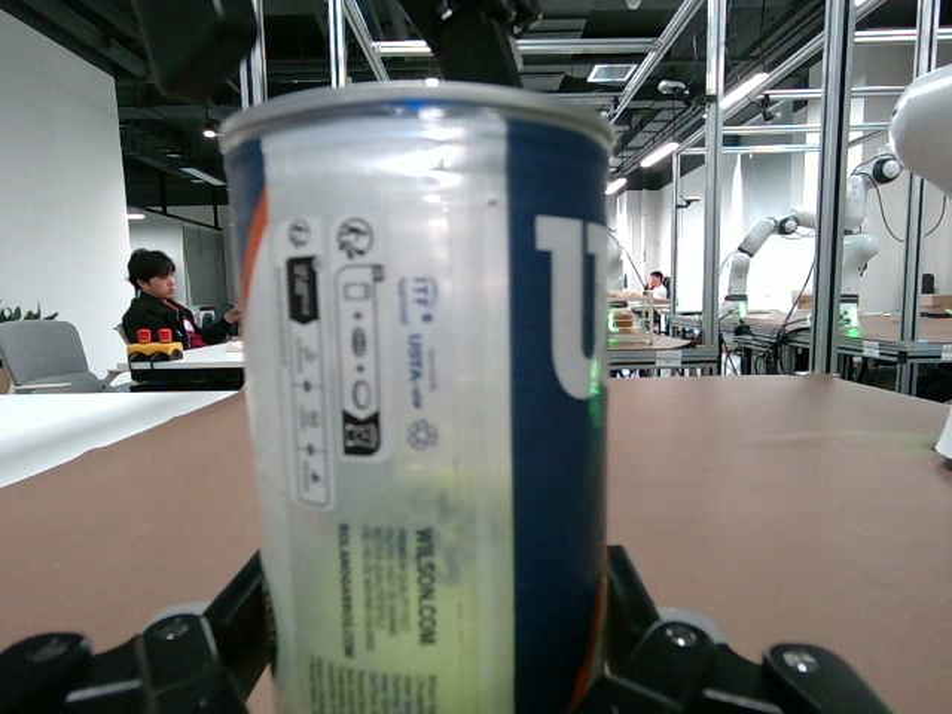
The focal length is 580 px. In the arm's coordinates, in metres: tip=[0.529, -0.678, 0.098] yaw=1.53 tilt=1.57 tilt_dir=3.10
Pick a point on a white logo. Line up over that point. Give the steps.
White logo: pixel (567, 238)
Where the gripper would land: below the image
Error right in the image: about 0.028 m
Error up in the image: about -0.056 m (as if seen from straight overhead; perspective puts the point's pixel above the landing spot)
Image right, in the arm's axes = (cos(yaw), sin(yaw)) = (cos(1.53), sin(1.53)) = (0.041, 0.999)
Image up, in the arm's axes = (-sin(yaw), cos(yaw)) = (-0.999, 0.041)
Move = error right * image right + error up * image up = 0.028 * (0.041, 0.999) + (-0.056) * (-0.999, 0.041) = (0.057, 0.026) m
Target = tip + move = (0.529, -0.678) + (0.057, 0.026) = (0.586, -0.652) m
Distance to move = sqrt(0.057^2 + 0.026^2) = 0.063 m
Lined up before moving (within 0.02 m)? 0.063 >= 0.02, so no
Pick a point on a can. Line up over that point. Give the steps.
Can: pixel (421, 234)
Where the gripper would land: below the image
Error right in the image: about 0.004 m
Error up in the image: about -0.065 m (as if seen from straight overhead; perspective puts the point's pixel above the landing spot)
Image right, in the arm's axes = (cos(yaw), sin(yaw)) = (cos(1.53), sin(1.53)) = (0.041, 0.999)
Image up, in the arm's axes = (-sin(yaw), cos(yaw)) = (-0.999, 0.041)
Move = error right * image right + error up * image up = 0.004 * (0.041, 0.999) + (-0.065) * (-0.999, 0.041) = (0.065, 0.001) m
Target = tip + move = (0.529, -0.678) + (0.065, 0.001) = (0.594, -0.677) m
Distance to move = sqrt(0.065^2 + 0.001^2) = 0.065 m
Lined up before moving (within 0.02 m)? 0.065 >= 0.02, so no
